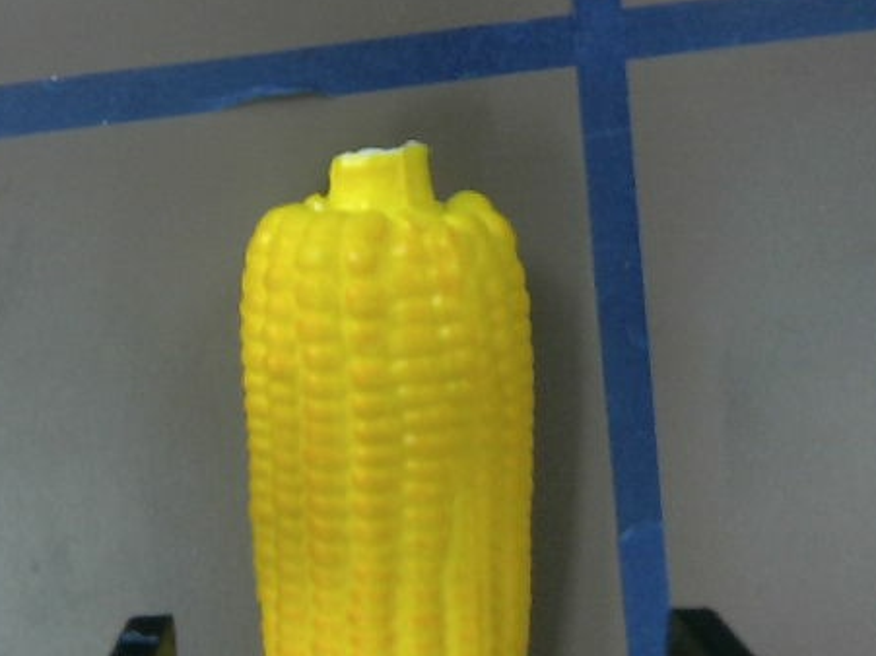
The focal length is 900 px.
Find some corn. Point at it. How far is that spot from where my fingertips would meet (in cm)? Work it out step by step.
Where the fingertips would meet: at (417, 642), depth ≈ 16.0 cm
Corn: at (387, 325), depth ≈ 14.0 cm
Ahead = object depth - fingertip depth = 14.0 - 16.0 = -2.0 cm
Right of the fingertips ≈ -0.6 cm
Down from the fingertips ≈ -5.7 cm
Distance = sqrt(ahead^2 + right^2 + down^2) = sqrt((-2.0)^2 + (-0.6)^2 + (-5.7)^2) = 6.1 cm
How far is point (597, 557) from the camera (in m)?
0.19
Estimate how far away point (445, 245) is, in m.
0.14
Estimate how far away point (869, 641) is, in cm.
19.7
